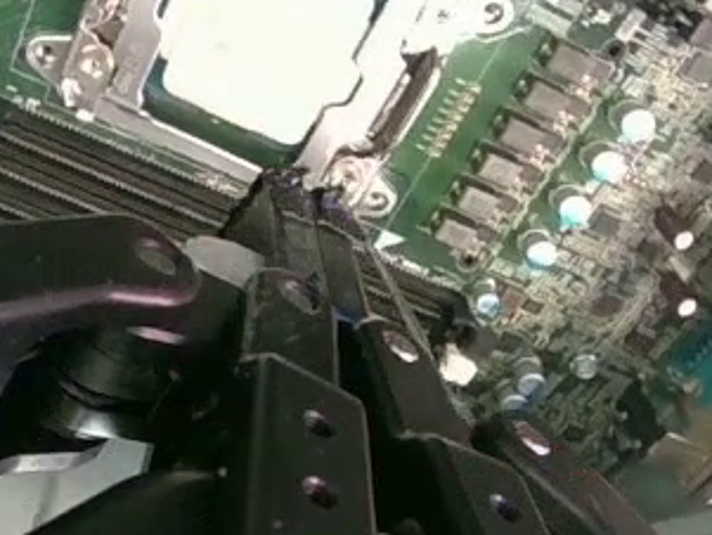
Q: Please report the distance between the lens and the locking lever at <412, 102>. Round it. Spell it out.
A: twenty-three centimetres
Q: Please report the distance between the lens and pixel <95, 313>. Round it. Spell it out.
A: ten centimetres
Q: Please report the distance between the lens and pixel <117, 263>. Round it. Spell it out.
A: ten centimetres
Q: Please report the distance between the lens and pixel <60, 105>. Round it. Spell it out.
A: twenty-three centimetres
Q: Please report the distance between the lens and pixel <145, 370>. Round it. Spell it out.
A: eleven centimetres
